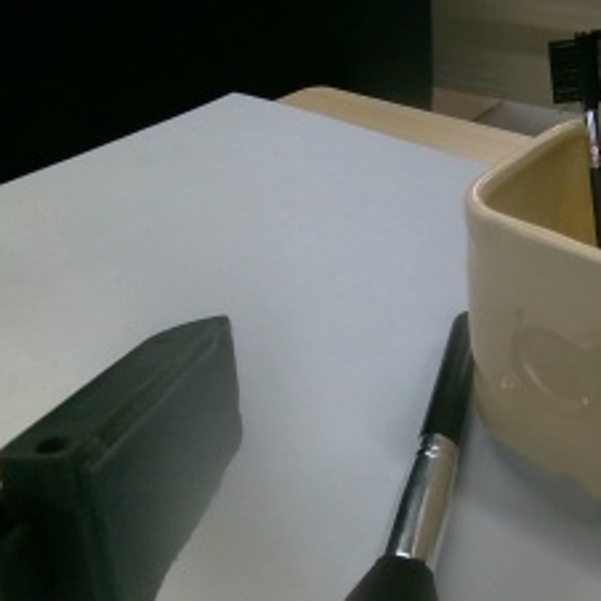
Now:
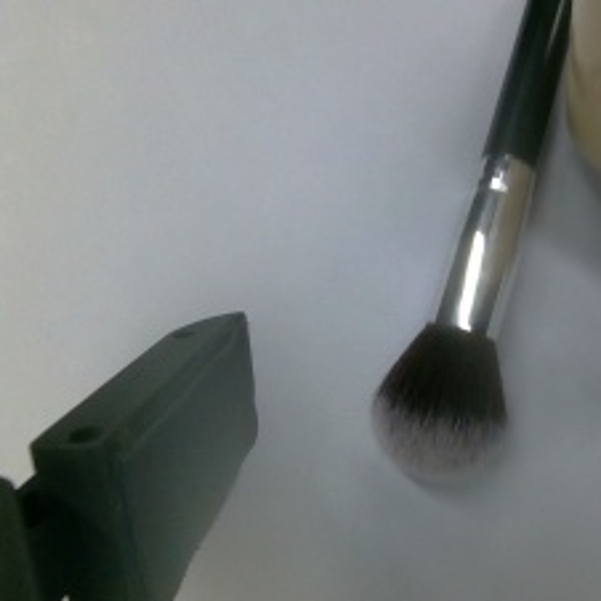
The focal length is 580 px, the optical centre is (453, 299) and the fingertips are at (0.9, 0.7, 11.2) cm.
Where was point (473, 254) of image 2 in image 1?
[413, 502]
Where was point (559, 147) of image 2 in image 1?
[476, 432]
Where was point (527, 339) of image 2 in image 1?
[461, 578]
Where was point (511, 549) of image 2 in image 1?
out of view
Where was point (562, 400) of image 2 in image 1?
out of view
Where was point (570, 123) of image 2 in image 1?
[481, 415]
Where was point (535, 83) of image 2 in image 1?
[454, 391]
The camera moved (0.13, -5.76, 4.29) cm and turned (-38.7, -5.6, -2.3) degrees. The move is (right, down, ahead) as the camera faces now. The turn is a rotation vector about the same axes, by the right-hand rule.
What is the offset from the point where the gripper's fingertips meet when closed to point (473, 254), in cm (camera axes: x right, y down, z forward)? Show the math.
Match in image 1: (413, 502)
Lens distortion: small
Corrected for the turn = (413, 502) rotated by (38.7, 5.6, 2.3) degrees = (472, 94)
Shift in y = 94 - 254 = -160 px
Pixels from centre = 94 - 299 = -205 px
Depth = (focal length * move down - pixels from centre * move ahead) / shift = (580 * (-5.76) - (-205) * 4.29) / (-160) = (-3340.8 - (-879.45)) / (-160) = -2461.35 / (-160) = 15.4 cm
Right of the camera = (x - centre x) * depth / focal length = (473 - 453) * 15.4 / 580 = 0.5 cm
Down from the camera = (y - centre y) * depth / focal length = (254 - 299) * 15.4 / 580 = -1.2 cm
Offset = (right, down, depth) - fingertips = (0.5, -1.2, 15.4) - (0.9, 0.7, 11.2) = (-0.4, -1.9, 4.2) cm
Between the fingers? no
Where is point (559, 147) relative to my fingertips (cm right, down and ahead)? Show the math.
Match in image 1: (476, 432)
Lens distortion: small
Corrected for the turn = (476, 432) rotated by (38.7, 5.6, 2.3) degrees = (543, 20)
Shift in y = 20 - 147 = -127 px
Pixels from centre = 20 - 299 = -279 px
Depth = (focal length * move down - pixels from centre * move ahead) / shift = (580 * (-5.76) - (-279) * 4.29) / (-127) = (-3340.8 - (-1196.91)) / (-127) = -2143.89 / (-127) = 16.9 cm
Right of the camera = (x - centre x) * depth / focal length = (559 - 453) * 16.9 / 580 = 3.1 cm
Down from the camera = (y - centre y) * depth / focal length = (147 - 299) * 16.9 / 580 = -4.4 cm
Offset = (right, down, depth) - fingertips = (3.1, -4.4, 16.9) - (0.9, 0.7, 11.2) = (2.2, -5.1, 5.7) cm
Between the fingers? no
